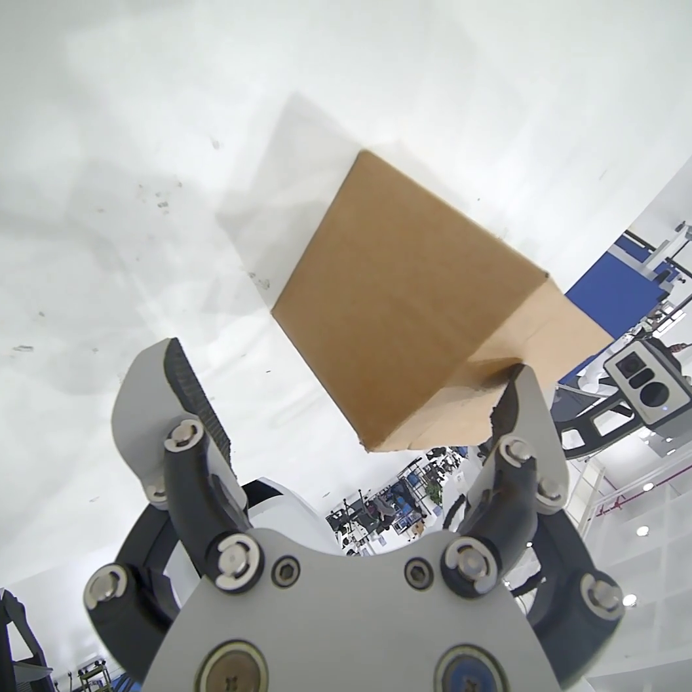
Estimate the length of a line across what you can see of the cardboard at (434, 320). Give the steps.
Physical size: about 7.8 cm
Endpoints: (358, 434), (492, 236)
Size in the image = sqrt((492 - 358)^2 + (434 - 236)^2) = 239 px
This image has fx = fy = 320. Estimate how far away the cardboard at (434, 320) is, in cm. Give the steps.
Depth = focal length * physical size / size in the image = 320 * 7.8 / 239 = 10.4 cm
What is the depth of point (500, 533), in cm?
6.4
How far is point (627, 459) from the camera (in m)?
6.167
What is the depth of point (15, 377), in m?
0.097
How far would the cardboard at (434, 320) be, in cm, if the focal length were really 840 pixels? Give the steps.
Depth = focal length * physical size / size in the image = 840 * 7.8 / 239 = 27.4 cm
